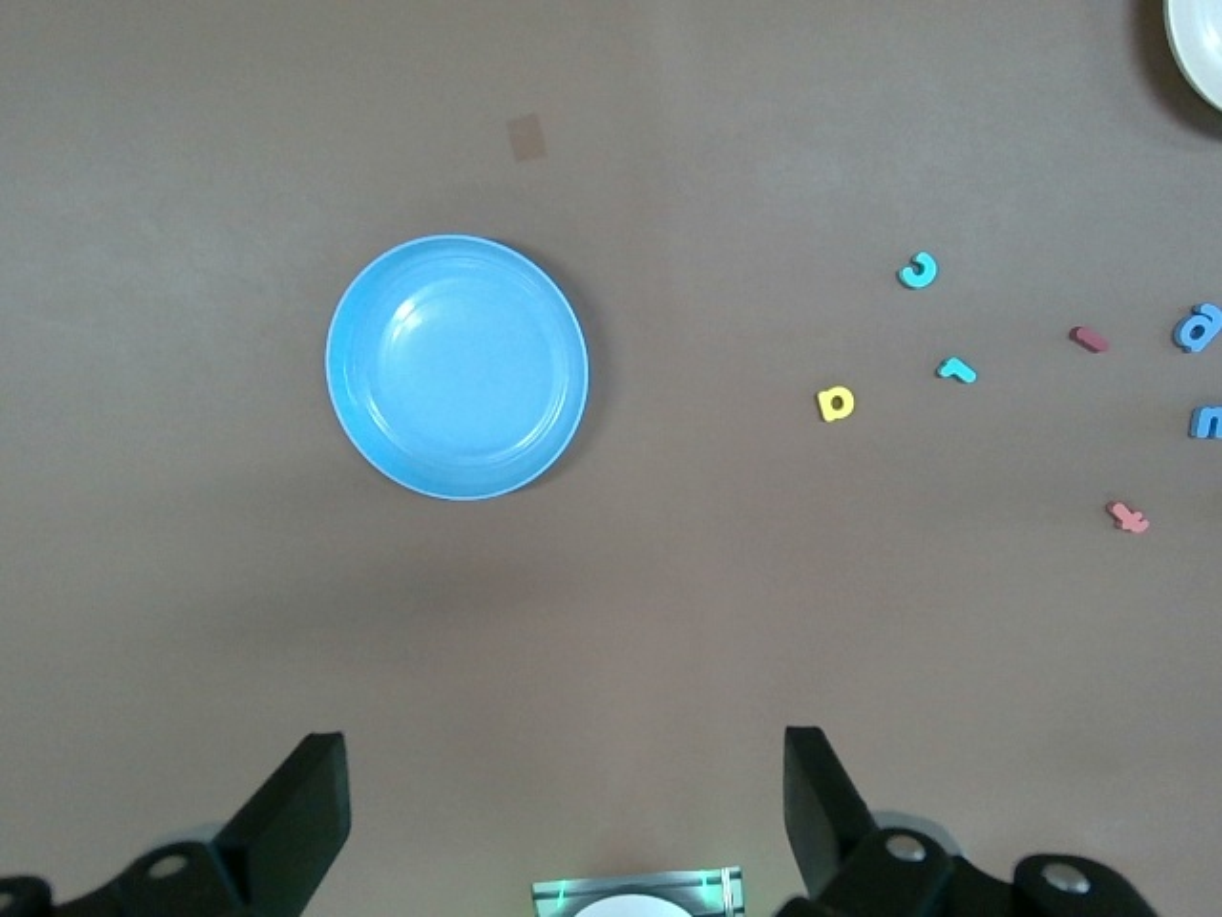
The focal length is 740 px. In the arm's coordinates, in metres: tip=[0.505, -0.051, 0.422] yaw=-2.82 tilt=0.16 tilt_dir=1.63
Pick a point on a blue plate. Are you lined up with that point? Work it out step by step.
Blue plate: pixel (455, 344)
Spot straight below the gripper: (625, 416)
Gap right in the image ~ -0.128 m
Gap up in the image ~ 0.058 m
Image right, in the arm's axes = (cos(yaw), sin(yaw)) = (cos(-2.82), sin(-2.82)) = (-0.949, -0.316)
Image up, in the arm's axes = (-sin(yaw), cos(yaw)) = (0.316, -0.949)
Move = gap right * image right + gap up * image up = -0.128 * (-0.949, -0.316) + 0.058 * (0.316, -0.949) = (0.140, -0.015) m
Goal = tip + move = (0.505, -0.051) + (0.140, -0.015) = (0.645, -0.066) m
Length of the move = sqrt(0.140**2 + (-0.015)**2) = 0.141 m
Lined up (within 0.02 m)? 0.141 >= 0.02, so no
